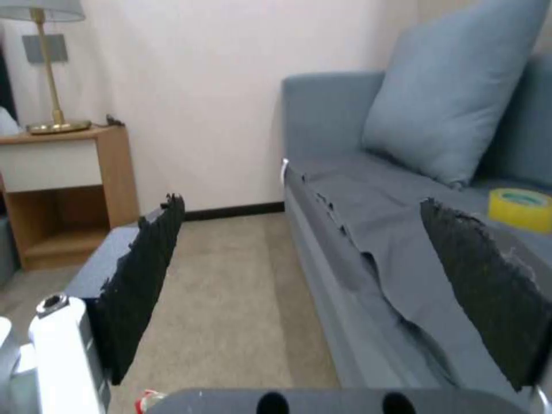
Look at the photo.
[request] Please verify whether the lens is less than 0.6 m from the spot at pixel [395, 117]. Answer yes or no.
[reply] no
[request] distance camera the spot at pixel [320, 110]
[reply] 1.41 m
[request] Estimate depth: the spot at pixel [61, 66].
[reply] 1.38 m
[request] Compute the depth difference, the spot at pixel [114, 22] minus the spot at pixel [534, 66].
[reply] 0.55 m
